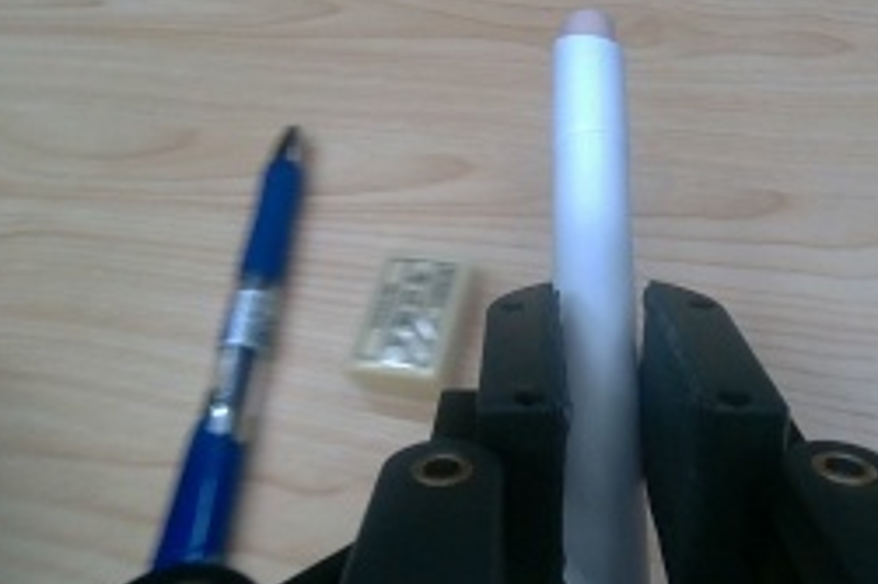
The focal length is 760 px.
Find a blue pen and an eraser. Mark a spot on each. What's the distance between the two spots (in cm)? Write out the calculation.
Blue pen: pixel (197, 522), depth ≈ 16.0 cm
Eraser: pixel (404, 354), depth ≈ 16.8 cm
Offset in the image plane ≈ 5.5 cm
Depth offset = 16.8 − 16.0 = 0.8 cm
Distance = √(offset in the image plane² + depth offset²) = √(5.5² + 0.8²) = 5.6 cm
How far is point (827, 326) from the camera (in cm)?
17.1
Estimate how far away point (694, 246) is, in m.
0.187
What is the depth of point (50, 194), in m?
0.232
